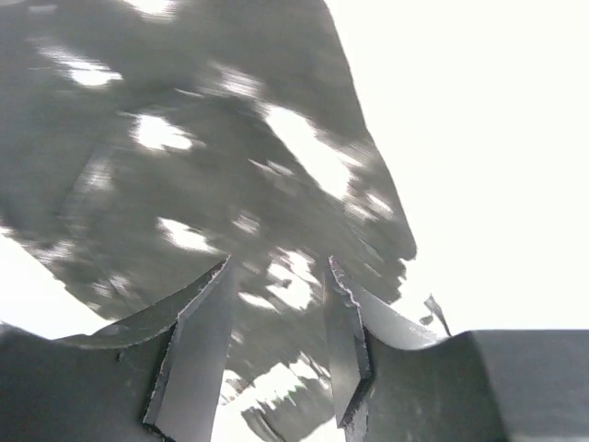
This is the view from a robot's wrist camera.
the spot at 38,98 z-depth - 0.204 metres.
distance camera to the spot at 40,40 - 0.193 metres.
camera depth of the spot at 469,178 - 0.263 metres.
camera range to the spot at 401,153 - 0.248 metres.
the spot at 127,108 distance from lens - 0.213 metres.
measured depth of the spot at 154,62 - 0.204 metres.
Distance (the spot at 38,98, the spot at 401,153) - 0.226 metres.
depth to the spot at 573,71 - 0.241 metres.
